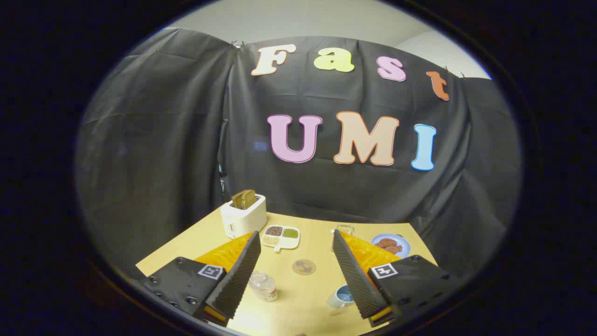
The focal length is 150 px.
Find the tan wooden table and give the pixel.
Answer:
[303, 298]

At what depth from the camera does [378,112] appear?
2.254 ft

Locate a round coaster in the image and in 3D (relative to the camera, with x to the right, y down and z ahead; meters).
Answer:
(304, 267), at (0.010, 0.375, 0.443)

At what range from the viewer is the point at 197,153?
0.778m

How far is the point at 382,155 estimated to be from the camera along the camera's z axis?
741mm

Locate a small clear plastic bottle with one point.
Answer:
(263,286)

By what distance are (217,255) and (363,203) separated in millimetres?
849

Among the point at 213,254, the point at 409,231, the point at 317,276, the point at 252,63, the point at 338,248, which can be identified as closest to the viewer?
the point at 213,254

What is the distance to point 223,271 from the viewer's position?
6.3 centimetres

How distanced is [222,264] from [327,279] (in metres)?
0.479

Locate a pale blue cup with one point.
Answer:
(342, 296)

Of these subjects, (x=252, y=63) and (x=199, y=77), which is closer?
(x=199, y=77)

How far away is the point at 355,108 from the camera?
0.702 metres

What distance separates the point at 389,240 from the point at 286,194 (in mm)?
633

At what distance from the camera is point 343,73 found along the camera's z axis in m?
0.658

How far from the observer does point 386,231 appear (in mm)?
640

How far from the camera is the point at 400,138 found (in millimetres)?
706

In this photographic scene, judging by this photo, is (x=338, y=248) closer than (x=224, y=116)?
Yes

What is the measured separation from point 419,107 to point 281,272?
3.841ft

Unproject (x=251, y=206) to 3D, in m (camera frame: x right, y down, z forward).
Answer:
(-0.200, 0.149, 0.566)

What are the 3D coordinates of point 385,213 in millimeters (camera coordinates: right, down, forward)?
(509, 278, 800)
